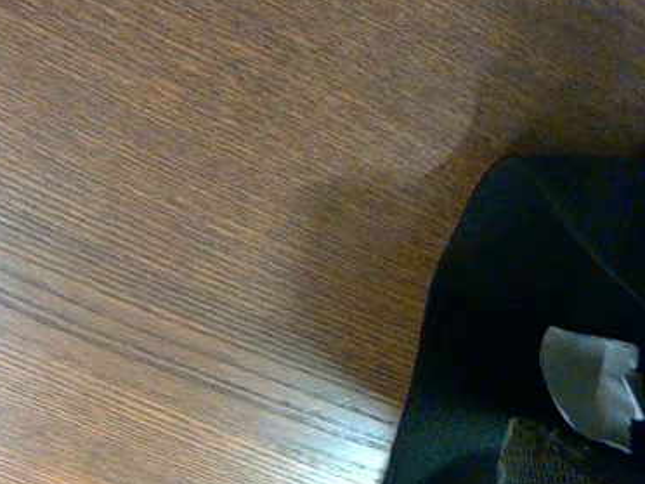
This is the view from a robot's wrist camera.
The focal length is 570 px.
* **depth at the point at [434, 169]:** 18cm
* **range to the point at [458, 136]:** 18cm
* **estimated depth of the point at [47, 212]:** 17cm
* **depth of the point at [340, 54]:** 17cm
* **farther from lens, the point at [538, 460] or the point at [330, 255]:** the point at [330, 255]
